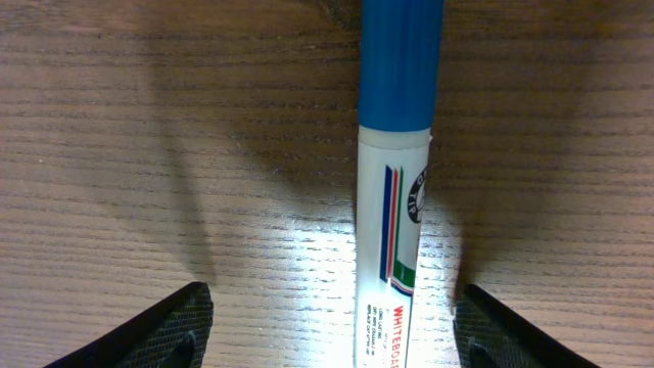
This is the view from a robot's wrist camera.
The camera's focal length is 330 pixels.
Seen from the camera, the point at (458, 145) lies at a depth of 77 millimetres.
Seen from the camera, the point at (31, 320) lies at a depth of 111 millimetres.
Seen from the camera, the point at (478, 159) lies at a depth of 78 millimetres.
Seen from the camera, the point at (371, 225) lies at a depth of 69 millimetres.
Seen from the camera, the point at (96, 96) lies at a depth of 77 millimetres.
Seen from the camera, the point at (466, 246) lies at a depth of 89 millimetres.
